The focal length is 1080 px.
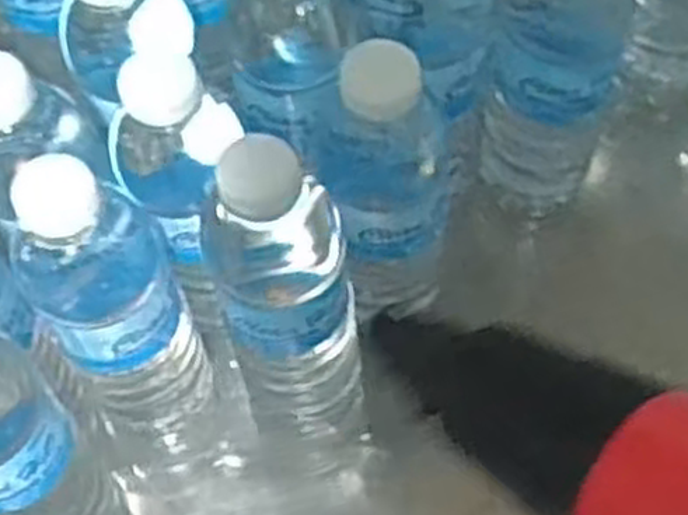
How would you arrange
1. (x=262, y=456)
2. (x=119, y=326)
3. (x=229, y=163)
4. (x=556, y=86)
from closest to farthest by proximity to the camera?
1. (x=229, y=163)
2. (x=119, y=326)
3. (x=556, y=86)
4. (x=262, y=456)

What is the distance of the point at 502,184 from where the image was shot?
617mm

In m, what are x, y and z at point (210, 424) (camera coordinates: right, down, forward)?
(-0.072, 0.090, 0.575)

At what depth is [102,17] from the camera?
0.462 meters

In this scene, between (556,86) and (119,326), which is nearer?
(119,326)

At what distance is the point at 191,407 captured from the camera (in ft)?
1.884

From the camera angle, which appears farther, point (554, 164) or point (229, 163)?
point (554, 164)

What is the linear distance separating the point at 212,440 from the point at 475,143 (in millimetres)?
217

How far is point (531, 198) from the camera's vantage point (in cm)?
61.6

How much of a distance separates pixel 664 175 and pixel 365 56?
0.939 feet

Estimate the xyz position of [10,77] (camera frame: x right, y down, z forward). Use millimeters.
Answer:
(-131, -70, 428)

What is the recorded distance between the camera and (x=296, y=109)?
20.20 inches

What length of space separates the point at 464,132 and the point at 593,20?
0.116 m

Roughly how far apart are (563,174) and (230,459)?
0.245 meters

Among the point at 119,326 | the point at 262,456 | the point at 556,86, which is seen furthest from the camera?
the point at 262,456

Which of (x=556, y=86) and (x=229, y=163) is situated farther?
(x=556, y=86)

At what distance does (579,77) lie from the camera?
507mm

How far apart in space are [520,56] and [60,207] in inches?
9.10

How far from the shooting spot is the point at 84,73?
1.578ft

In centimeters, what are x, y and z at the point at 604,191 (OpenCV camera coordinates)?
(15.5, -3.9, 64.7)

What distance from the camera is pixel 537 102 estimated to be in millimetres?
520

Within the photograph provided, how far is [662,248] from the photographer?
2.085ft

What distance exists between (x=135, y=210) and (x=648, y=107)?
33.1cm
